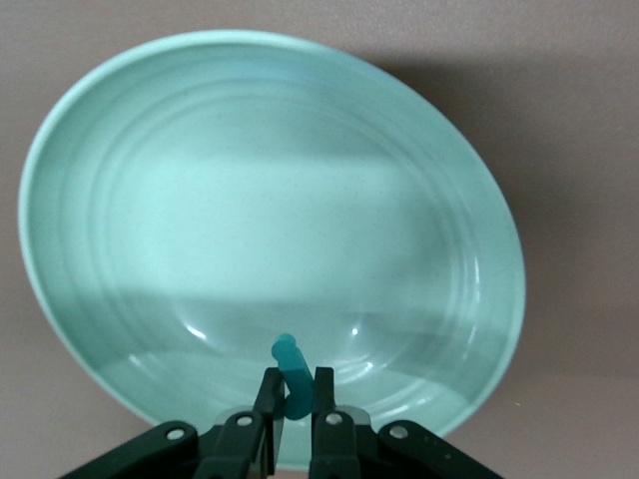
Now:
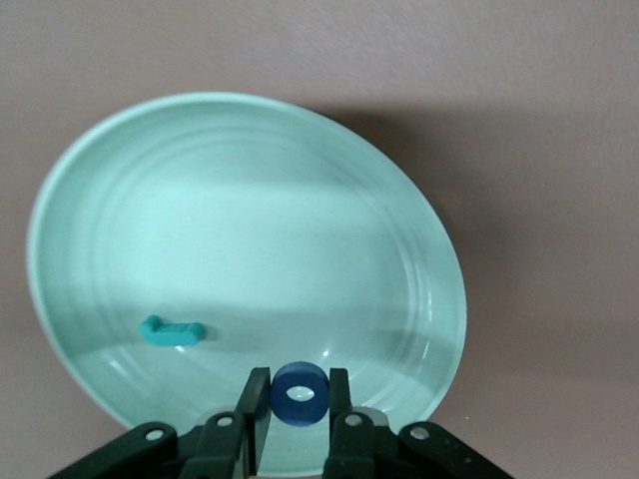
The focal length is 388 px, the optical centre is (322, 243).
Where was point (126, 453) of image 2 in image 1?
on the gripper
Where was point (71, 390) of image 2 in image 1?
[90, 382]
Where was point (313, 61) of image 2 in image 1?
out of view
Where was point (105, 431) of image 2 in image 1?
[129, 422]
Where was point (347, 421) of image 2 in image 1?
on the gripper
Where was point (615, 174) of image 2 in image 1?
out of view
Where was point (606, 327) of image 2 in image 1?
out of view
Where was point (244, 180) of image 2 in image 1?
[253, 144]
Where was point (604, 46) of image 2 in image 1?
out of view
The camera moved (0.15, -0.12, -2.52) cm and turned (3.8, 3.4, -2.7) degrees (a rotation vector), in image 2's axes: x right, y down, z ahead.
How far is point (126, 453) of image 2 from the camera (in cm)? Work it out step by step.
Same point in image 1: it moves with the camera, so can't triangulate
Depth by eye ≈ 10.0 cm
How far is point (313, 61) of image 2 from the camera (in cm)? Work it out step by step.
Same point in image 1: out of view, so can't triangulate
Depth by eye ≈ 15.4 cm
